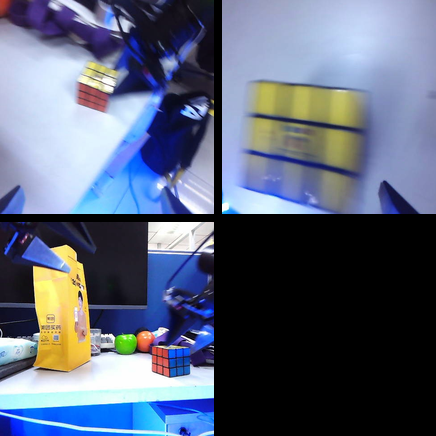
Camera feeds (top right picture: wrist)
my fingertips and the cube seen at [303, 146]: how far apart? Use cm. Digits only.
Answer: 1.8
